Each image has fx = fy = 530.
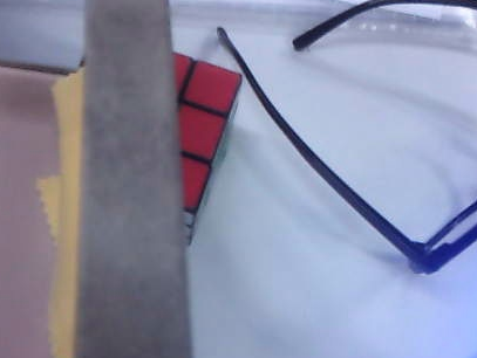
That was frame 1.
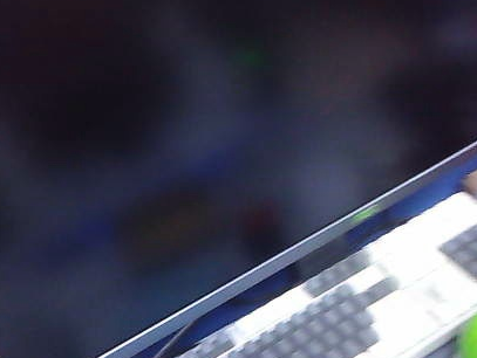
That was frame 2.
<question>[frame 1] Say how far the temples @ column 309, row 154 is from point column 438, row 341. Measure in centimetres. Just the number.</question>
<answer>10.1</answer>
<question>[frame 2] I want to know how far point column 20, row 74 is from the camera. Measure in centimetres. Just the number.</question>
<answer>29.1</answer>
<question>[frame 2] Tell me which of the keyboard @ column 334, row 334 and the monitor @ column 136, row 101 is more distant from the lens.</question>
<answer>keyboard</answer>
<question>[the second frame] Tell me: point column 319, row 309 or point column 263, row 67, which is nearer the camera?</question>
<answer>point column 263, row 67</answer>
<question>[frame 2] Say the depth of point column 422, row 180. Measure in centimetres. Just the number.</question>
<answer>47.5</answer>
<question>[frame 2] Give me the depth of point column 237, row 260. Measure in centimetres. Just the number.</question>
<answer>41.5</answer>
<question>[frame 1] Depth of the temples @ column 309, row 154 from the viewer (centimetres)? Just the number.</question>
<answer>25.1</answer>
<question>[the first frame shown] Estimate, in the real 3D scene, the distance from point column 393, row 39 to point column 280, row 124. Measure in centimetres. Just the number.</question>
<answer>7.7</answer>
